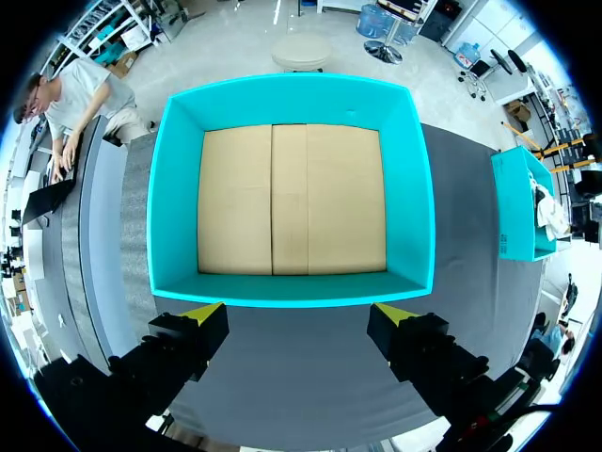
- Tell me the distance between the camera and the point at (359, 314).
- ~0.347 m.
- Tell me the distance between the camera and the empty teal box located at (174, 206).
- ~0.266 m.
- Tell me the distance between the camera and the point at (189, 231).
- ~0.313 m.
- Tell me the distance between the camera and the point at (376, 374).
- ~0.346 m.
- Tell me the distance between the camera and the point at (283, 252).
- ~0.343 m.
